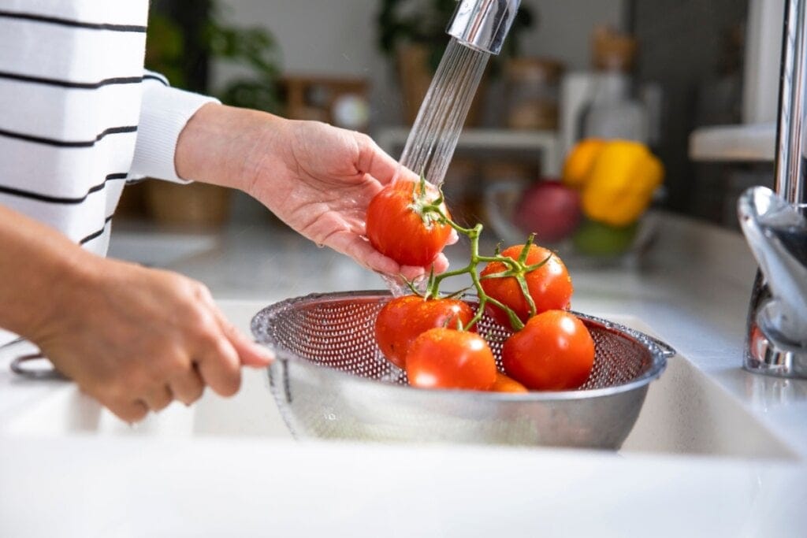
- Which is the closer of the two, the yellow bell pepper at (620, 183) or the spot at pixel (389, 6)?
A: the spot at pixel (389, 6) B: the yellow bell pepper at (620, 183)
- B
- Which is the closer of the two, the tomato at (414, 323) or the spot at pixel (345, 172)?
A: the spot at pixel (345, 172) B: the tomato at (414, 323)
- B
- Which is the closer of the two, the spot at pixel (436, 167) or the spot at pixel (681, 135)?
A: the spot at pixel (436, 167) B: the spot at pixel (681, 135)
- A
